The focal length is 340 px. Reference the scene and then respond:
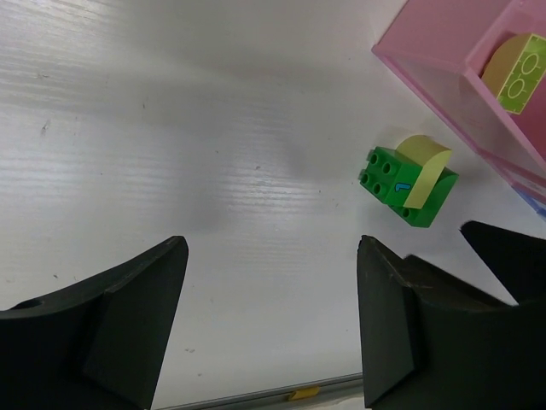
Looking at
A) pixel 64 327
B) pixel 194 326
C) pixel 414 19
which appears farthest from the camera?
pixel 194 326

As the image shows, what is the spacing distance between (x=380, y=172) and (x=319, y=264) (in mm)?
97

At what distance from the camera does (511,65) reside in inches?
8.47

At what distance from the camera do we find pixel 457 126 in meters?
0.25

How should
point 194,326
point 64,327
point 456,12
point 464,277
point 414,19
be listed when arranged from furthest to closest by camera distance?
point 464,277
point 194,326
point 414,19
point 456,12
point 64,327

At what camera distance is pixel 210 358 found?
0.31 metres

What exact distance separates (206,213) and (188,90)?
0.08m

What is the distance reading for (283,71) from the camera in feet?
0.64

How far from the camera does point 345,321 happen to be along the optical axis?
349mm

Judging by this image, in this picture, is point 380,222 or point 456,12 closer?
point 456,12

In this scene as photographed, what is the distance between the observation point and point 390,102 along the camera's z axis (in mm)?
229

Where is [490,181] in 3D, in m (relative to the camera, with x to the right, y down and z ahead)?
(0.203, -0.025, 0.310)

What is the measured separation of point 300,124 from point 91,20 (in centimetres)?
12.4

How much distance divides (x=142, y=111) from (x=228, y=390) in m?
0.29

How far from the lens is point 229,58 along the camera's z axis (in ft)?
0.59

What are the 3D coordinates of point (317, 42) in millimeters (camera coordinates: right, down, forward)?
(26, -95, 192)

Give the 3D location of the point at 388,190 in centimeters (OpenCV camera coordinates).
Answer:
(7.9, -1.2, 22.9)

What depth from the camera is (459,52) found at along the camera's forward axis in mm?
151

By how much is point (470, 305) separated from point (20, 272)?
0.24 meters

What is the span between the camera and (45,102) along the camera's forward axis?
0.535ft

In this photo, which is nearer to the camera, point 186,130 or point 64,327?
point 64,327

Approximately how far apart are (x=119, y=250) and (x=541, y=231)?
17.71 inches

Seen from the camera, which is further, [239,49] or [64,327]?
[239,49]
